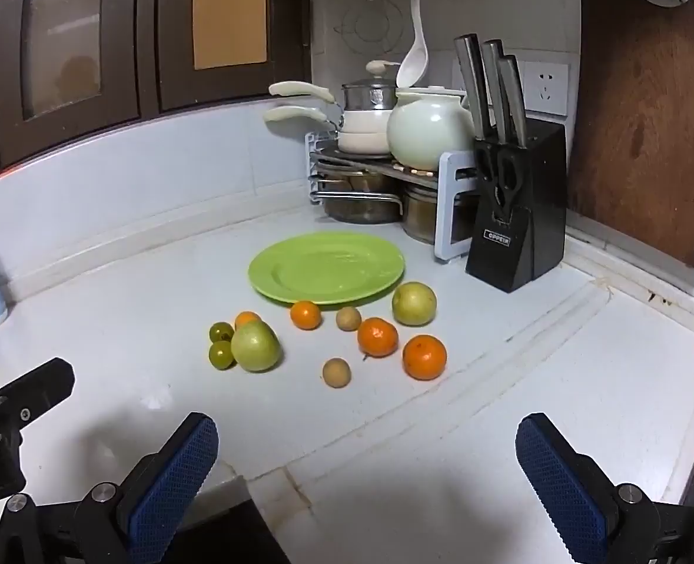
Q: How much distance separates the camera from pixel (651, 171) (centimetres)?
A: 35.0 centimetres.
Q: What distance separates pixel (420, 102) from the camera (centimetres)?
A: 47.3 centimetres.
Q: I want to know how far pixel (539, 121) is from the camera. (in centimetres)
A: 41.7 centimetres.
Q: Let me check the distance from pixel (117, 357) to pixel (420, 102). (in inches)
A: 20.8 inches.
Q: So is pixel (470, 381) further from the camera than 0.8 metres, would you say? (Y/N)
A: N.
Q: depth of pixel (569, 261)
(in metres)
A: 0.534 metres.
